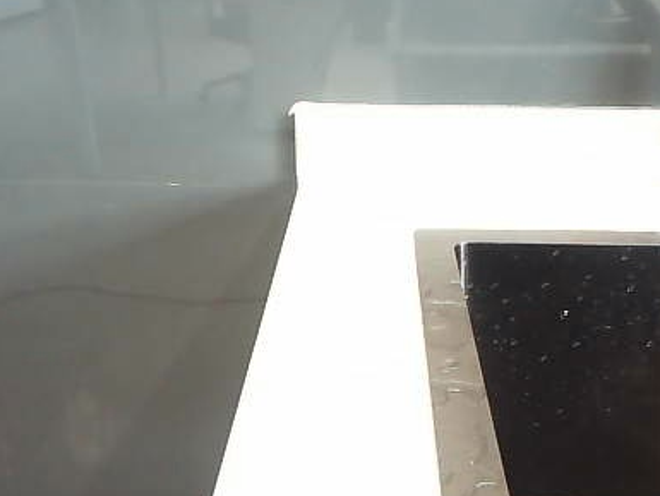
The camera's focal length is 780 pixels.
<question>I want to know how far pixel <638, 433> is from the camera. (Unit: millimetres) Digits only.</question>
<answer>524</answer>
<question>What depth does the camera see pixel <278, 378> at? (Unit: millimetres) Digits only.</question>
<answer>337</answer>
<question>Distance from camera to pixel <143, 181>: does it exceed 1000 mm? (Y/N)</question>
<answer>N.</answer>
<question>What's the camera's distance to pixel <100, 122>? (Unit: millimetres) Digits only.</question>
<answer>619</answer>
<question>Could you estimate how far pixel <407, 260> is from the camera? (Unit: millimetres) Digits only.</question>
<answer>459</answer>
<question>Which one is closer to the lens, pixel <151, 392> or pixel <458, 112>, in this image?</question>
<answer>pixel <458, 112></answer>
